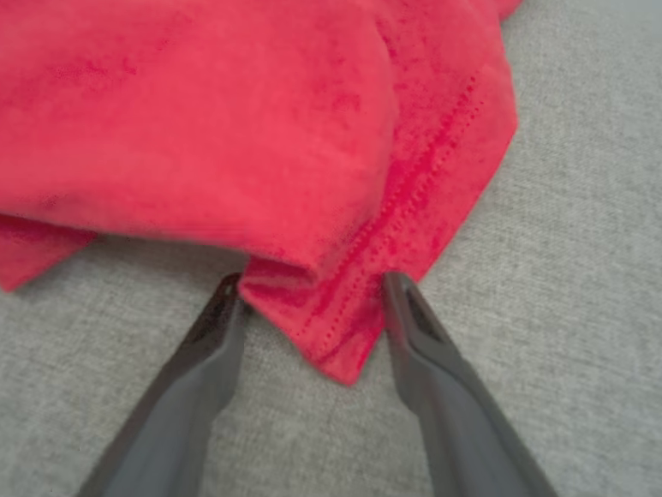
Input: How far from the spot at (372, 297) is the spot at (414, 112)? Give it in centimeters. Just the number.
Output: 5.2
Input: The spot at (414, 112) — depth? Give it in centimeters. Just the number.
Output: 11.7
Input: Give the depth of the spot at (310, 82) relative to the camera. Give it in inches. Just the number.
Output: 4.1
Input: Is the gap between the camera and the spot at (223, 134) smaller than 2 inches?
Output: No
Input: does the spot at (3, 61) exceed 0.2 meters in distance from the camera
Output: No
